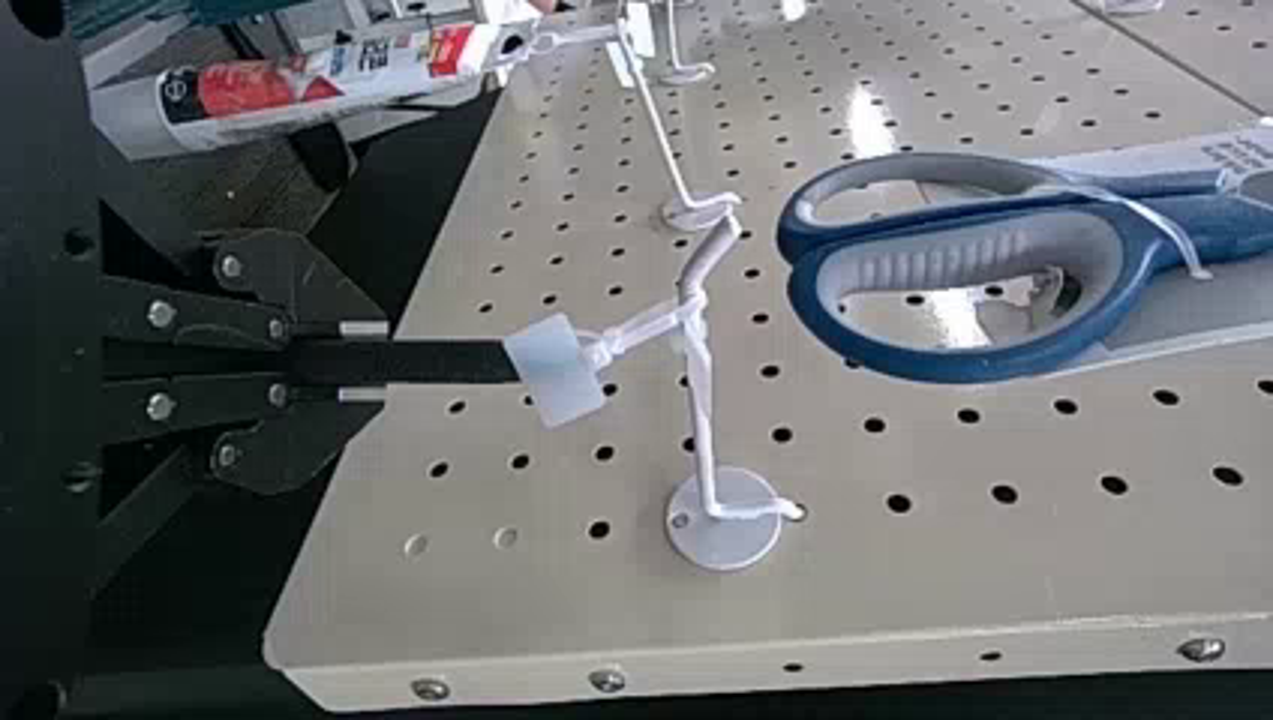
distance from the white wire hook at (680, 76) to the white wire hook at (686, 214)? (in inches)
7.0 in
